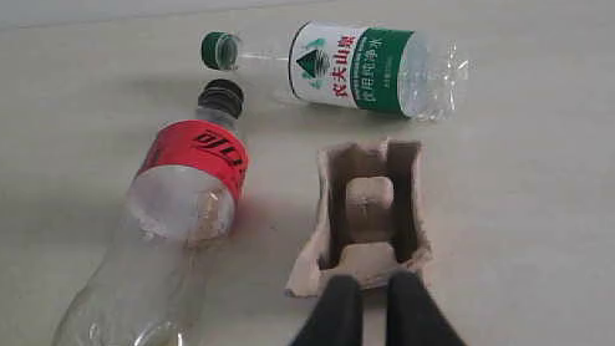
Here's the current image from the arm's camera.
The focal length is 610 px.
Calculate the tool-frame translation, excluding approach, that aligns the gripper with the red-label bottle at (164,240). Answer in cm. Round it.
12 centimeters to the left; 10 centimeters down.
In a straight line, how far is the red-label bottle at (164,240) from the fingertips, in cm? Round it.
26 centimeters.
